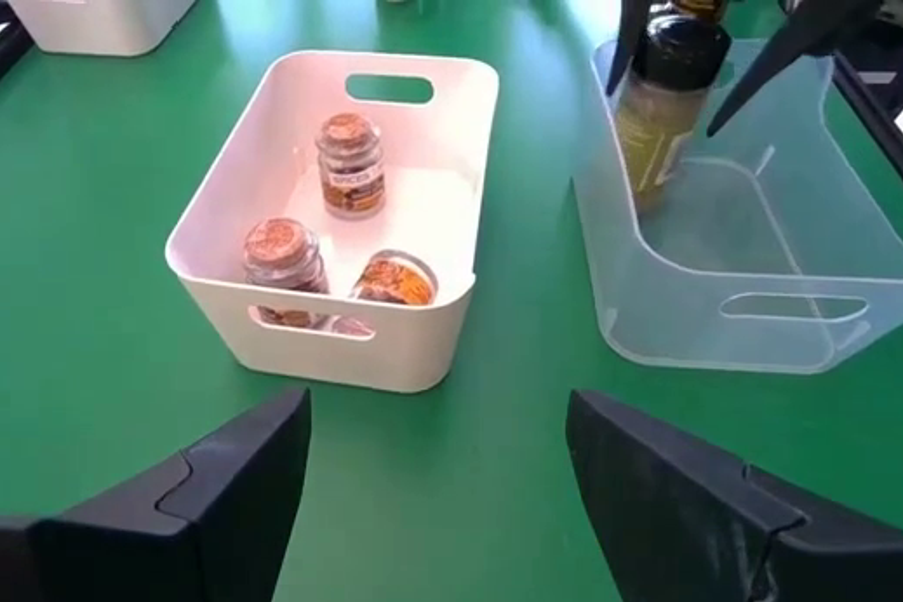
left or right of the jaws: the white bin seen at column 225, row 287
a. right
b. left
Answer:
b
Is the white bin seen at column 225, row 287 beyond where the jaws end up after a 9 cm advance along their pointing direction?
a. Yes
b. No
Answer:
a
